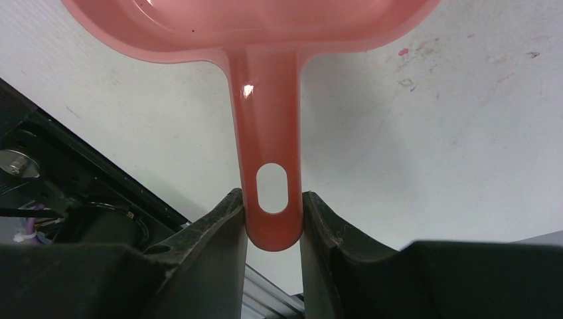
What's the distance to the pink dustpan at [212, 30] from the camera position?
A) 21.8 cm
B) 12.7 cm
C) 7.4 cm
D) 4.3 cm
B
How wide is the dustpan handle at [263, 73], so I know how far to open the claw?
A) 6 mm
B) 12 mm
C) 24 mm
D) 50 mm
C
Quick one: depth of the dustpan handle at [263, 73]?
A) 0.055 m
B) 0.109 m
B
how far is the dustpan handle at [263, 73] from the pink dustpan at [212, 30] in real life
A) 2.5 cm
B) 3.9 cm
B
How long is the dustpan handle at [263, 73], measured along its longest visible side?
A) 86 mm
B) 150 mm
A
